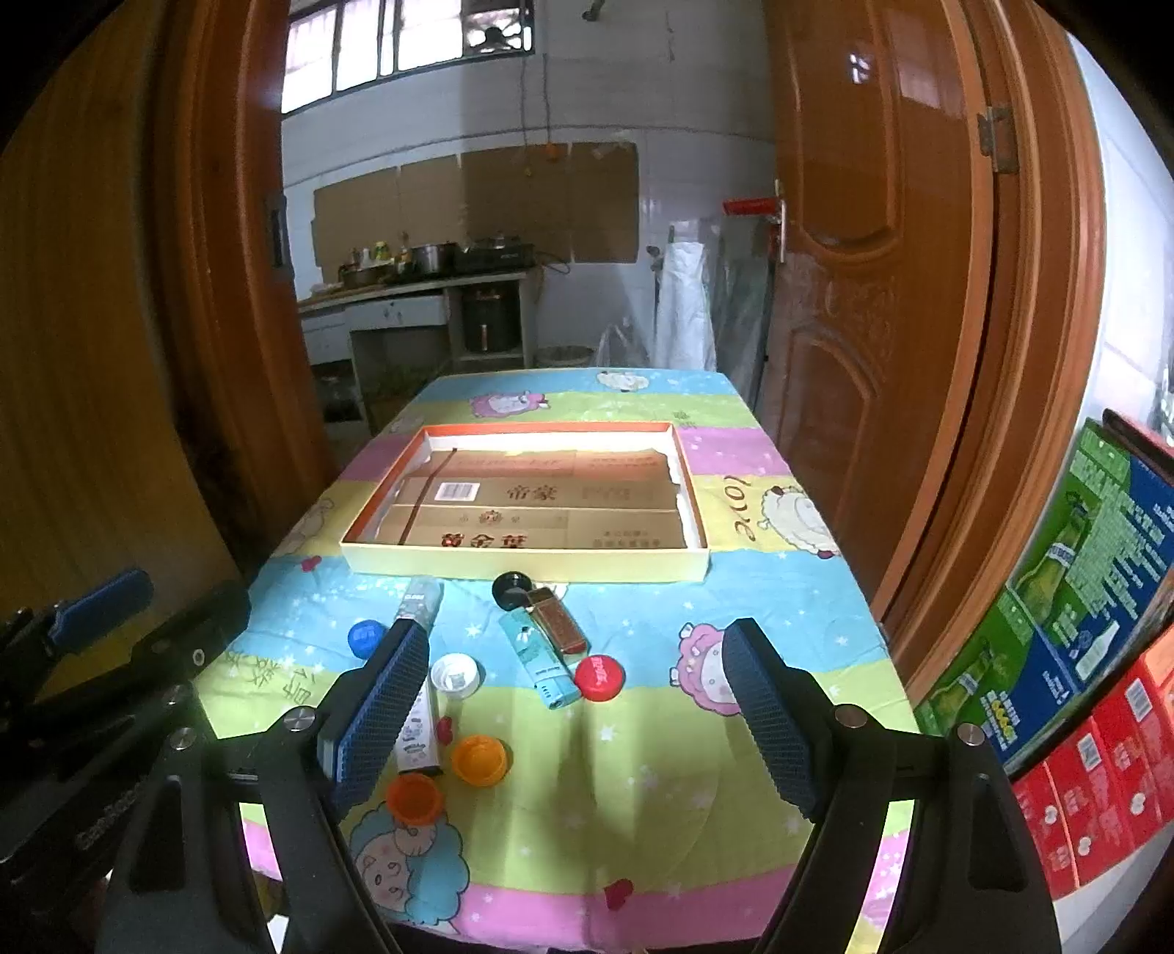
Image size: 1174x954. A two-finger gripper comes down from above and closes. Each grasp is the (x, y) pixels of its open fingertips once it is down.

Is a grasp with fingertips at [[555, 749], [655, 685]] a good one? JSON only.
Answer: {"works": false, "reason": "misses"}

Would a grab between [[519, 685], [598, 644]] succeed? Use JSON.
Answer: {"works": true}

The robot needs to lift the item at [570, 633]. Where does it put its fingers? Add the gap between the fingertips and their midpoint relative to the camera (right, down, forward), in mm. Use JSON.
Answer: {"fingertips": [[507, 672], [594, 633]], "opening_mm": 65, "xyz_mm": [-18, 98, 285]}

